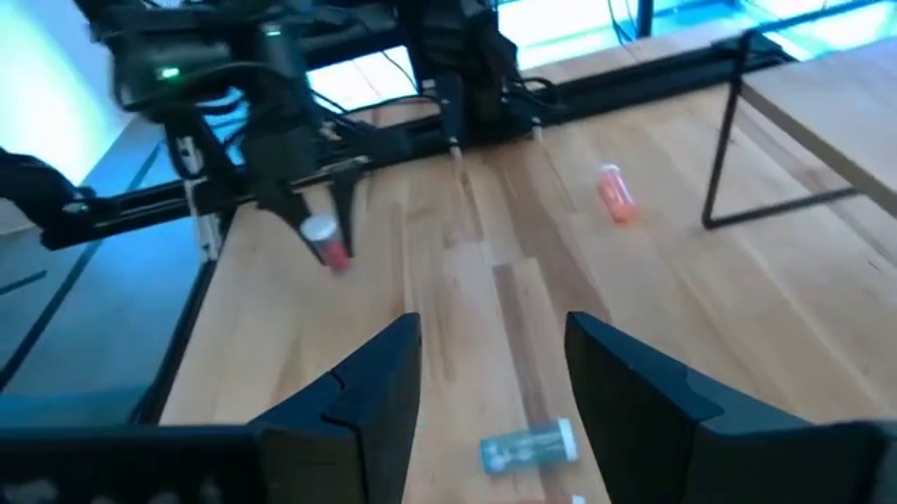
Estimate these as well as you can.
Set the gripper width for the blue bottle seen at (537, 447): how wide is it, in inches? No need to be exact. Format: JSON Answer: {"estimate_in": 1}
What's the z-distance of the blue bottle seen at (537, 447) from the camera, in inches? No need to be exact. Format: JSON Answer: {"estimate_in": 12}
